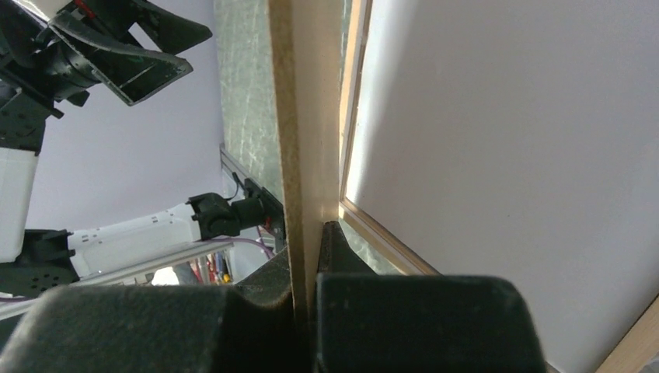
how far the spot at pixel (407, 195) from the spot at pixel (121, 294)
I need it in inches.
Answer:
13.6 inches
Identify whichever of the spot at pixel (407, 195) and the spot at pixel (571, 326) lies farther from the camera.
Answer:
the spot at pixel (407, 195)
What's the camera depth reading for the spot at pixel (121, 294) (inches)?
Answer:
1.3 inches
